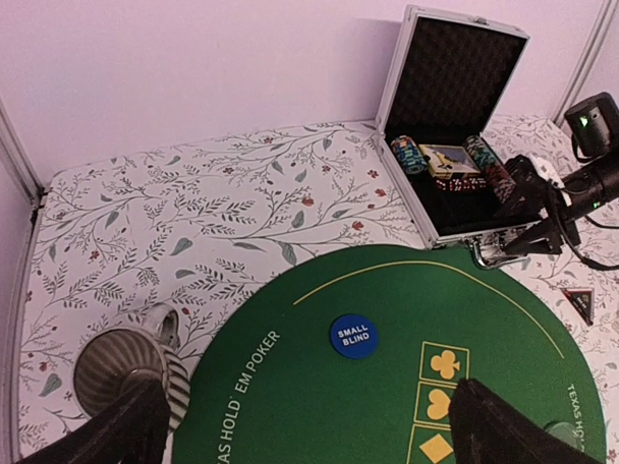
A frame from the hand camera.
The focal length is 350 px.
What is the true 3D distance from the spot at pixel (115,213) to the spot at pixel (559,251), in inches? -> About 23.0 in apart.
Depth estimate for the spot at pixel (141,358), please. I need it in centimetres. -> The spot at pixel (141,358) sits about 27.7 cm away.
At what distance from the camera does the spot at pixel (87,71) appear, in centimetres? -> Approximately 37.1 cm.
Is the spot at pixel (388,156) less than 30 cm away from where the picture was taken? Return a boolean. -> False
